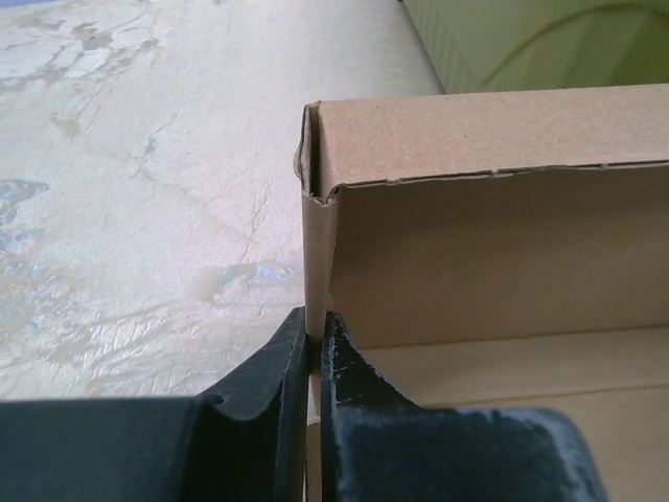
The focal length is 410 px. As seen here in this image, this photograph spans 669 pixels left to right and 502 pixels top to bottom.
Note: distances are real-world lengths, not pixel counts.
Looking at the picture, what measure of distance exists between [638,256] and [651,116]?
2.35 inches

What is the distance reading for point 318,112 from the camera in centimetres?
9.8

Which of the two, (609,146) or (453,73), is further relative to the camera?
(453,73)

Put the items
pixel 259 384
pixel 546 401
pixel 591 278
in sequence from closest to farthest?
pixel 259 384 < pixel 591 278 < pixel 546 401

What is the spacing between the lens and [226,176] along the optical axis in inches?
10.20

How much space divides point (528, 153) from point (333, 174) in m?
0.05

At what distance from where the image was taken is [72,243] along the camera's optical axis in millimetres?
231

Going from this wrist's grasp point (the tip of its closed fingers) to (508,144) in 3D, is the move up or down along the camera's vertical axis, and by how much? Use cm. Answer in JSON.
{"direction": "up", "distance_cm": 5.0}

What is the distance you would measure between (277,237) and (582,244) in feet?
0.50

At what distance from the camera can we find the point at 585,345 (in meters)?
0.19

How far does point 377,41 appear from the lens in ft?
1.12

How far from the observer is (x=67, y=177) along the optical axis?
0.26 m

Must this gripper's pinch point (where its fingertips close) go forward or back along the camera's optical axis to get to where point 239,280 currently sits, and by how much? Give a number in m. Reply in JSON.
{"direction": "forward", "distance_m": 0.070}

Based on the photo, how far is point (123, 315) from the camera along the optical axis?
20.7cm

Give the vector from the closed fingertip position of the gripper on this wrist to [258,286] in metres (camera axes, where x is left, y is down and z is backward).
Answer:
(0.036, -0.008, -0.068)

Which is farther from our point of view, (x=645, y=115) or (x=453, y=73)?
(x=453, y=73)

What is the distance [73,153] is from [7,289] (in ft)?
0.34

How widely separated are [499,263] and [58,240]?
0.24m

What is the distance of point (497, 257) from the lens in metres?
0.14

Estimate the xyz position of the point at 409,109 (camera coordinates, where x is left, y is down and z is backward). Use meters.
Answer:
(-0.016, -0.034, -0.096)

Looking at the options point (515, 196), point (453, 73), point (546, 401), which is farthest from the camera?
point (453, 73)

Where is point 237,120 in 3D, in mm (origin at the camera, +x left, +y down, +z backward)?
(73, -95, -288)

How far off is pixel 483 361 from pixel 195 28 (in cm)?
35.4

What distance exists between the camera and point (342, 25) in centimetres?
35.5

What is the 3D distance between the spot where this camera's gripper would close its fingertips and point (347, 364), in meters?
0.05

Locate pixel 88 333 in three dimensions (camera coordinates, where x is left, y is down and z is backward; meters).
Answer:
(0.127, 0.039, -0.202)

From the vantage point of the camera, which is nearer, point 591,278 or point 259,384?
point 259,384
